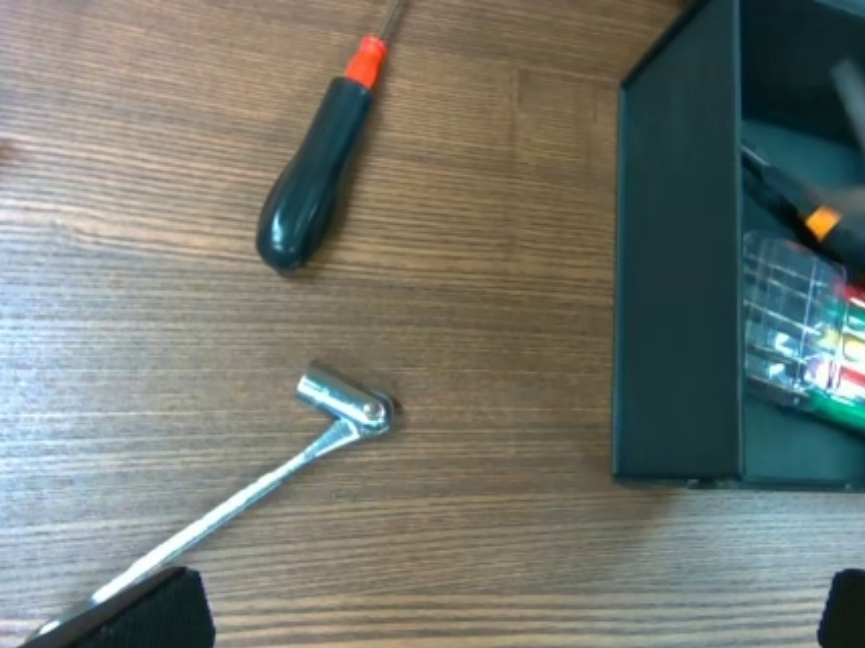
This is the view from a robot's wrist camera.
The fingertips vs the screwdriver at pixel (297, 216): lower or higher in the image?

lower

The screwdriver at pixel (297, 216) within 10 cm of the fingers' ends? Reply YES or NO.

NO

